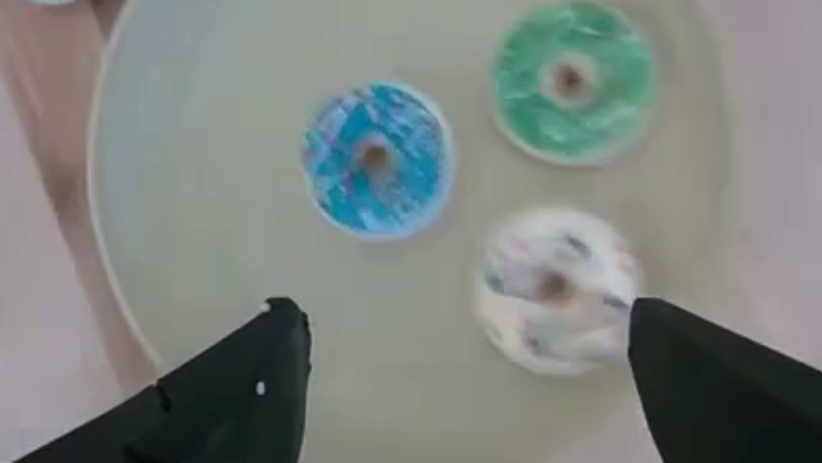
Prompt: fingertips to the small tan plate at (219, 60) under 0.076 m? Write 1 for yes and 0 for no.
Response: 0

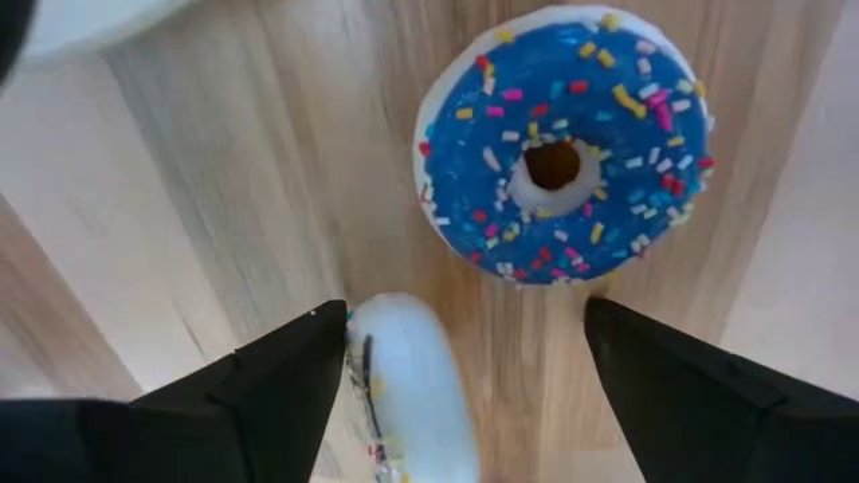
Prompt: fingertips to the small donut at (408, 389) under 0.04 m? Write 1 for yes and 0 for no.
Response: 1

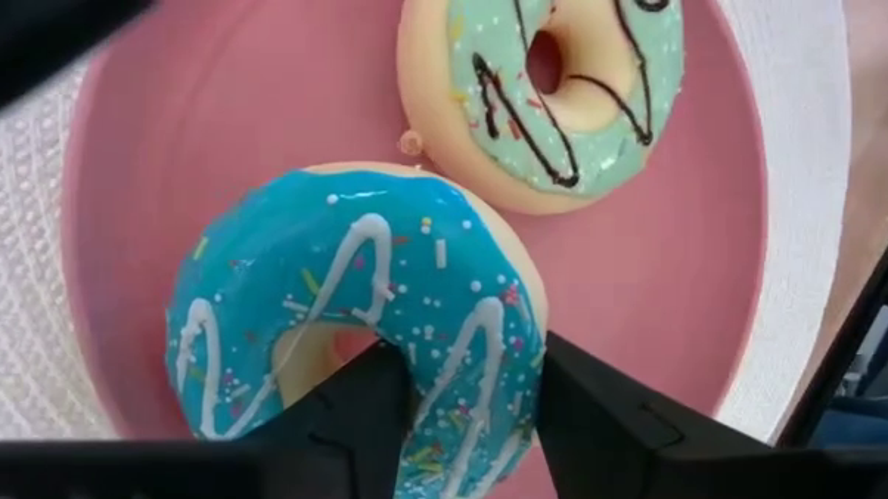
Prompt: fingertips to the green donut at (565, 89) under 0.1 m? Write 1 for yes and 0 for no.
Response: 1

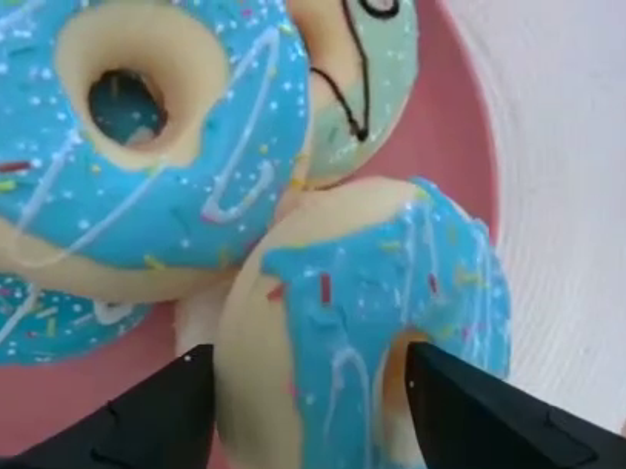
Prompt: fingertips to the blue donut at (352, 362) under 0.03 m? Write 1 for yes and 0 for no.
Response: 1

